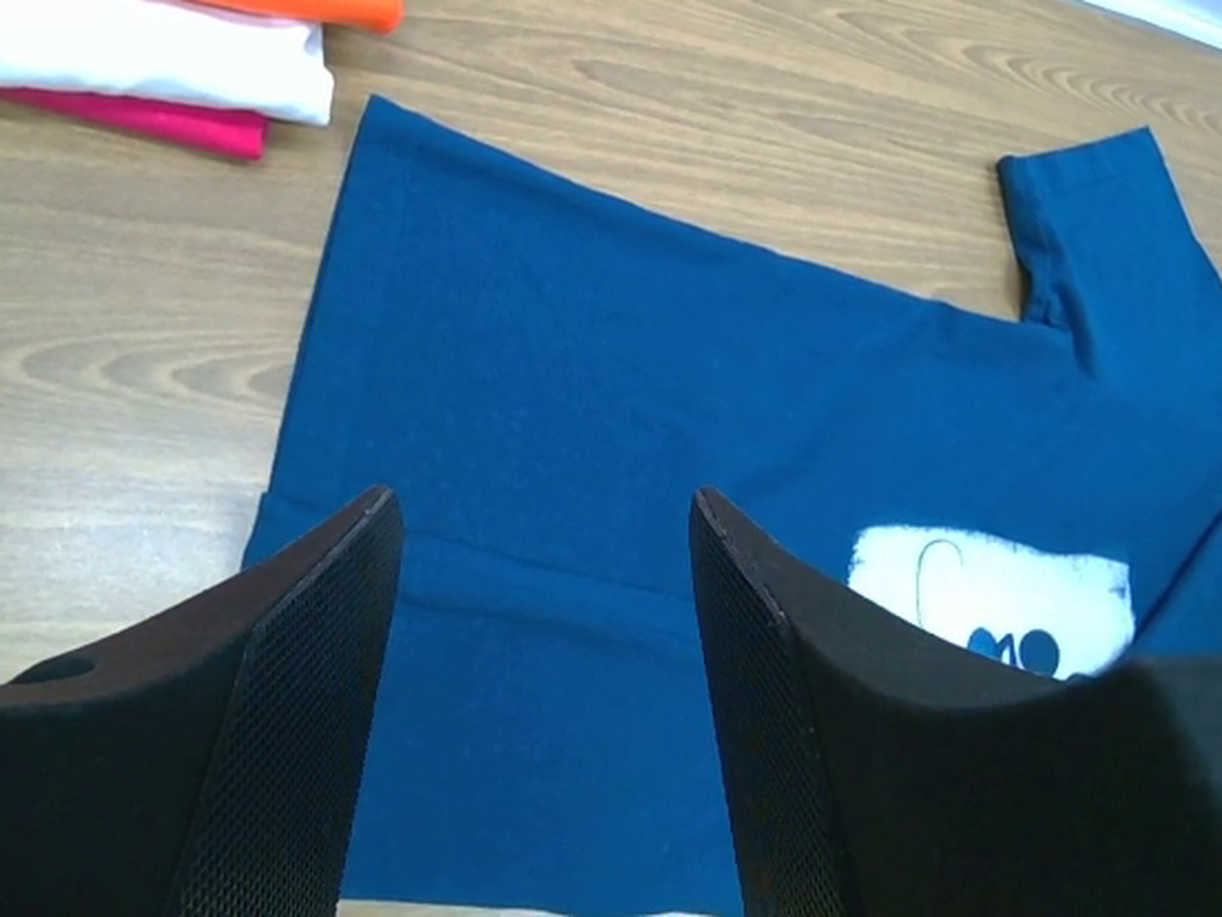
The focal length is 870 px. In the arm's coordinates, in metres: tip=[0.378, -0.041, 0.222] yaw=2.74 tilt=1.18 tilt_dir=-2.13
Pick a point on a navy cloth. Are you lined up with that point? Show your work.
Navy cloth: pixel (550, 357)
Going straight down, the gripper lands at: (373, 580)
Offset right in the picture: about 0.070 m
Offset up in the picture: about 0.096 m
Picture right, in the arm's axes = (cos(yaw), sin(yaw)) = (cos(2.74), sin(2.74)) = (-0.920, 0.391)
Picture up, in the arm's axes = (-sin(yaw), cos(yaw)) = (-0.391, -0.920)
Move = offset right * picture right + offset up * picture up = 0.070 * (-0.920, 0.391) + 0.096 * (-0.391, -0.920) = (-0.102, -0.061) m
Goal = tip + move = (0.378, -0.041) + (-0.102, -0.061) = (0.276, -0.102) m
Length of the move = sqrt((-0.102)^2 + (-0.061)^2) = 0.119 m
Lined up (within 0.02 m)? 0.119 >= 0.02, so no
